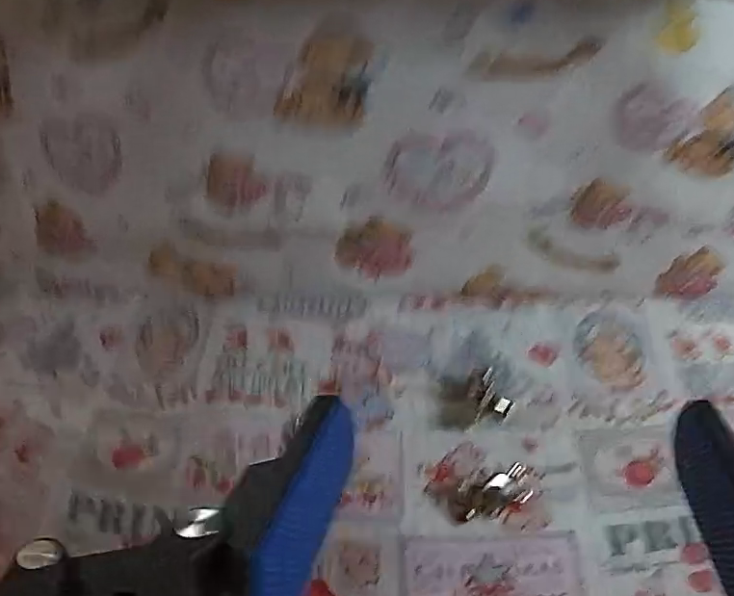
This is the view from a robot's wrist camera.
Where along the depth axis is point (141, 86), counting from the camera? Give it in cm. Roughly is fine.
17 cm

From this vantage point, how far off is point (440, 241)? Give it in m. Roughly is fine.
0.22 m

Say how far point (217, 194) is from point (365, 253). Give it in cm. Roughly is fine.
6 cm

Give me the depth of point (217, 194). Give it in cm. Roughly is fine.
20 cm

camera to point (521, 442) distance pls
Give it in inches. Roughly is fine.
7 in

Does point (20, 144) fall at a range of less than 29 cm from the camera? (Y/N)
Y

